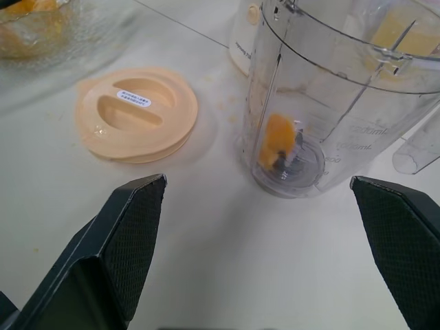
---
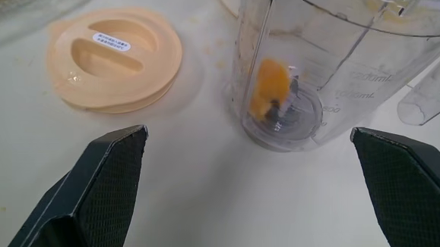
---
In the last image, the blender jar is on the right.
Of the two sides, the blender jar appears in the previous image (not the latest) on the right.
